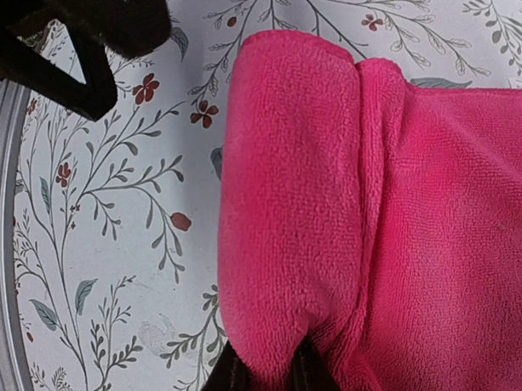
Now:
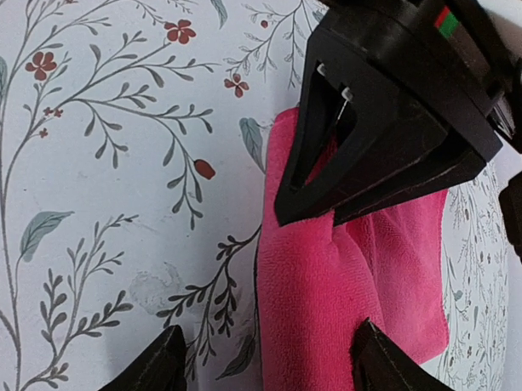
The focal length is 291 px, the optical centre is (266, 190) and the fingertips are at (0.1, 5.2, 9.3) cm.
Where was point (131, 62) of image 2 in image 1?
[113, 143]
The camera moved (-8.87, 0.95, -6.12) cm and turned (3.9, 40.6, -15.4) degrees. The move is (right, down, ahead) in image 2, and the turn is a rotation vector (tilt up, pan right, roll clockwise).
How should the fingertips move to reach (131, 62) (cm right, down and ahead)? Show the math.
Match in image 1: (113, 143)
Lens distortion: significant, but it mostly cancels in the depth
With the camera's turn undone = (113, 143) rotated by (-3.9, -40.6, 15.4) degrees = (-379, -20)
Disparity in x = -379 - 131 = -510 px
Pixels from centre = -379 - 266 = -645 px
Depth = (focal length · move right - pixels from centre · move ahead) / disparity = (291 · (-8.87) - (-645) · (-6.12)) / (-510) = (-2581.17 - 3947.4) / (-510) = -6528.57 / (-510) = 12.8 cm
Right of the camera ≈ -6.9 cm
Down from the camera ≈ -6.6 cm
Offset = (right, down, depth) - fingertips = (-6.9, -6.6, 12.8) - (0.1, 5.2, 9.3) = (-7.0, -11.8, 3.5) cm
Is that point where the fingertips would close? no
